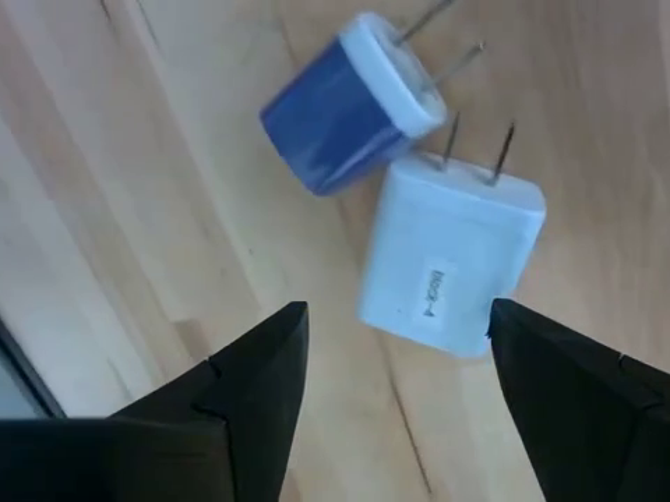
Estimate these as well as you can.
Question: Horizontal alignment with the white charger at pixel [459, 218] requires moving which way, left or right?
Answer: Right

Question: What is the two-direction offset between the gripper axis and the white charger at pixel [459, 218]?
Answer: 11 millimetres to the right, 25 millimetres up

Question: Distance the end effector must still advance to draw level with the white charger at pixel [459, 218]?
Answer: 7 millimetres

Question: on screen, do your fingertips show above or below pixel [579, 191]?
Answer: Below

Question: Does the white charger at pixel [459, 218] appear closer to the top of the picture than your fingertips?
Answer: Yes

